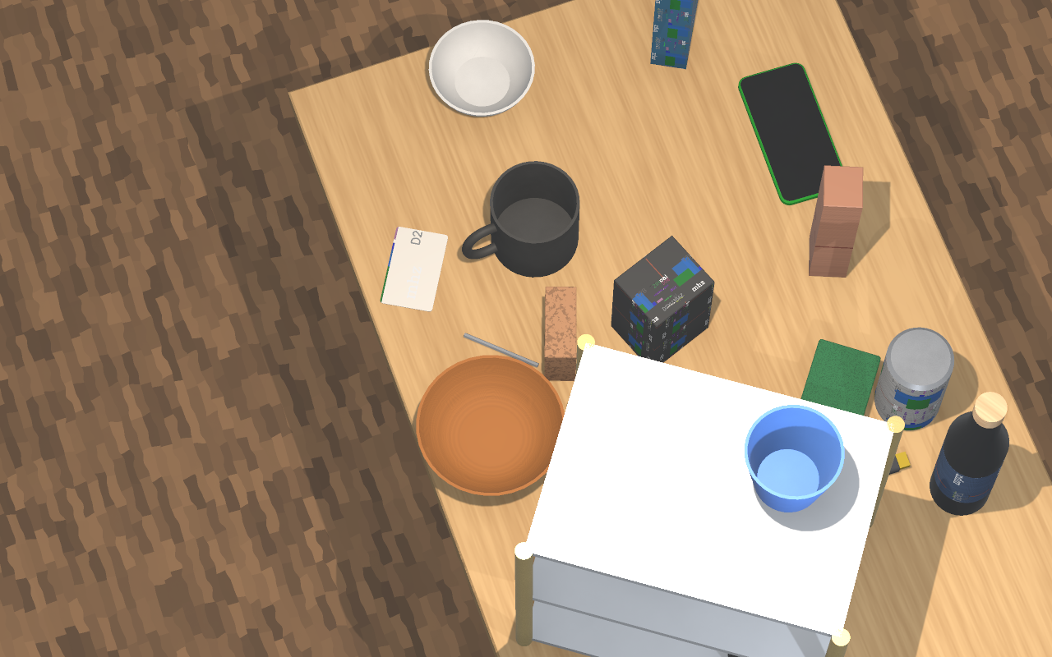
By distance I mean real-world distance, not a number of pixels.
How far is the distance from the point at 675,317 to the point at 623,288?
0.058 m

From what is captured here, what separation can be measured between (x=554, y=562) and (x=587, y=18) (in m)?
0.660

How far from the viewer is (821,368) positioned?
318.6cm

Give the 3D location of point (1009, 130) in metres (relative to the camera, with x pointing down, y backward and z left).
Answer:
(-0.258, -4.154, -0.629)

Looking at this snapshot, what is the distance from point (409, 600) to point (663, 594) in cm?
98.5

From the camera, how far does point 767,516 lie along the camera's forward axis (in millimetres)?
2862

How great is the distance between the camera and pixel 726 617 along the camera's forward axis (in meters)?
2.970

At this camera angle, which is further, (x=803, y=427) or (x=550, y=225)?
(x=550, y=225)

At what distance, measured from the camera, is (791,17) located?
3361 millimetres

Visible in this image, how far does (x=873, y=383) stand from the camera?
10.434 ft

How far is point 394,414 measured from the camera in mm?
4011

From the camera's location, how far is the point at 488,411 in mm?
3196

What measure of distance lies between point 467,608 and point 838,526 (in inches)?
44.44

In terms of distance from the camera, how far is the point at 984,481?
306.7 cm

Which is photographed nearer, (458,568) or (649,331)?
(649,331)

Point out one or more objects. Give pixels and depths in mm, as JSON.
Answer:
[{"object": "box", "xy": [836, 221], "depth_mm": 3121}]

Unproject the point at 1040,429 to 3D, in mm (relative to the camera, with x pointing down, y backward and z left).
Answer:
(127, -4003, -644)

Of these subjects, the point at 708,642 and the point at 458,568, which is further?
the point at 458,568
